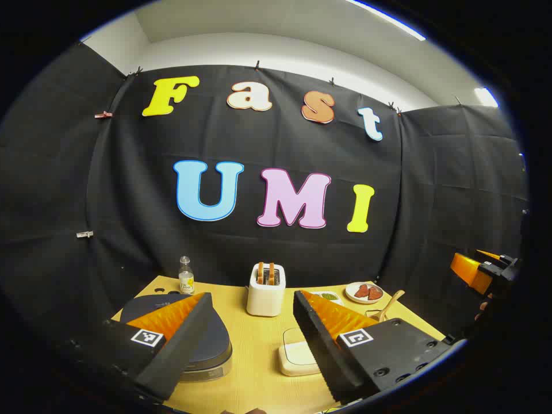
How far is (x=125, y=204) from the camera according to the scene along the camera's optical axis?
2.338 feet

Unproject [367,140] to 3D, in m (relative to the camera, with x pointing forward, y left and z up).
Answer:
(0.908, -0.540, 0.431)

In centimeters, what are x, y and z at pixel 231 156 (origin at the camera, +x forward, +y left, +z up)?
(82.2, 20.6, 27.2)

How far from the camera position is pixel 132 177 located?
713 mm

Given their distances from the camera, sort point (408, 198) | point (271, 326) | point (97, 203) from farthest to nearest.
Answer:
point (408, 198)
point (97, 203)
point (271, 326)

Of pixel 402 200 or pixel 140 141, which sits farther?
pixel 402 200

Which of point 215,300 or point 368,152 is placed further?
point 368,152

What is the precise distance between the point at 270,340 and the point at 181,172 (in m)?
0.88

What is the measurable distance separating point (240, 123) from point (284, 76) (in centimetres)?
44.6

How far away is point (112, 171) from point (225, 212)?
70.5 centimetres

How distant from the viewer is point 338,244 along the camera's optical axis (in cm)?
90.2

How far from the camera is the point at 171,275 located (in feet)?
2.50

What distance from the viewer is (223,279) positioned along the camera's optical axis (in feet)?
2.66

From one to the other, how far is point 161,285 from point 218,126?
92.0cm

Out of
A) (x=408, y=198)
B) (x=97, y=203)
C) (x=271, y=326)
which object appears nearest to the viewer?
(x=271, y=326)

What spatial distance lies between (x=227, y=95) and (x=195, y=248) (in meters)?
0.90

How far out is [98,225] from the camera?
625mm

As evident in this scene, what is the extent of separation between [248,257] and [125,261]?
699 mm

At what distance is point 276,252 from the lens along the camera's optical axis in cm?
85.5

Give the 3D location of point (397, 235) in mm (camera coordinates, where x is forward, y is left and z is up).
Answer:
(858, -682, -172)

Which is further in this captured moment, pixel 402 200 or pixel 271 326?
pixel 402 200

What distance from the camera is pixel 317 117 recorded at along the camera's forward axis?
0.85 meters

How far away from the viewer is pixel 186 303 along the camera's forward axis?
0.377 feet
